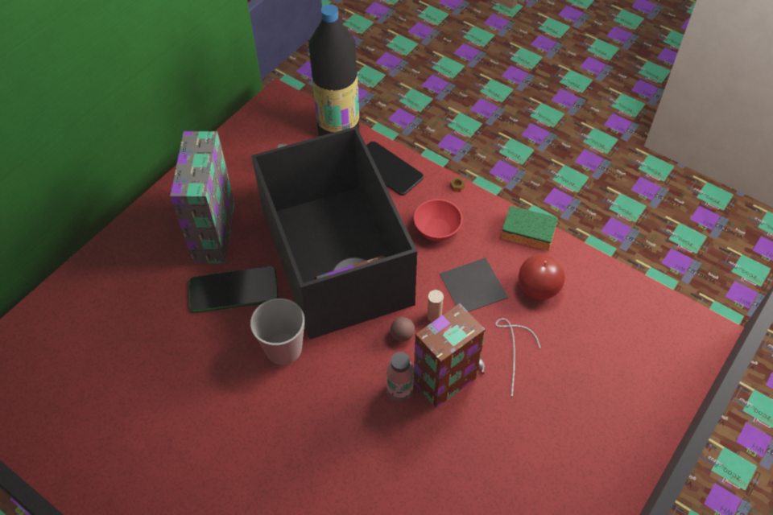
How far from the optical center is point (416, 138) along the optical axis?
2.746 m

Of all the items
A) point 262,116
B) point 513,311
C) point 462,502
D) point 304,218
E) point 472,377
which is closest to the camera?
point 462,502

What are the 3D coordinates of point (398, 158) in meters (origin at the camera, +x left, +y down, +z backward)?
(-0.025, -0.202, -1.706)

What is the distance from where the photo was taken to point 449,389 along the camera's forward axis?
137.8 centimetres

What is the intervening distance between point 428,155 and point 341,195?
1.090m

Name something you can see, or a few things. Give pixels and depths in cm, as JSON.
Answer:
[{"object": "sponge", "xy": [529, 228], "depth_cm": 157.4}, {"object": "cup", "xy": [279, 328], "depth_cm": 146.8}]

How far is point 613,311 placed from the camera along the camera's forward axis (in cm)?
150.5

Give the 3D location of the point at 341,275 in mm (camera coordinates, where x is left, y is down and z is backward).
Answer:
(72, 29, -1353)

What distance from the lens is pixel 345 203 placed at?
64.86 inches

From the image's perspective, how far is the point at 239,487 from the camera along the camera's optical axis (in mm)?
1327

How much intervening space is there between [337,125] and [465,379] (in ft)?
1.962

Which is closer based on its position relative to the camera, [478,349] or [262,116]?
[478,349]

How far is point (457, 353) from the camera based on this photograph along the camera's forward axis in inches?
50.72

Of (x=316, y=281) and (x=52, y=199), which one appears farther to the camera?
(x=52, y=199)

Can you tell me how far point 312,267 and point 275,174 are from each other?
7.31 inches

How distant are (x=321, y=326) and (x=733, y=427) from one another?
1273mm

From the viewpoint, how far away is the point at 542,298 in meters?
1.486

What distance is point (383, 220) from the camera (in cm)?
152.6
